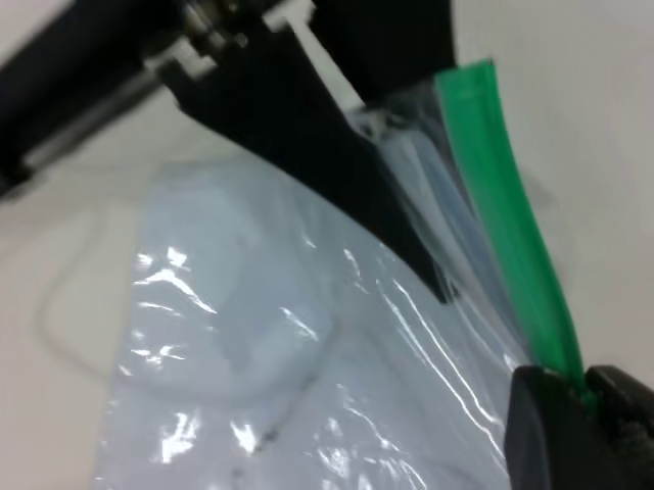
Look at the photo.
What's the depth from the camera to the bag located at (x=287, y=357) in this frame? 25.5 cm
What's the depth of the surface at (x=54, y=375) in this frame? 27.9 cm
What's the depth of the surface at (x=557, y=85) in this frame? 28.2 cm
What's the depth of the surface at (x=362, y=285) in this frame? 26.2 cm
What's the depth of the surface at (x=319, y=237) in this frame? 27.4 cm
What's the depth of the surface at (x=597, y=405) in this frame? 10.9 cm
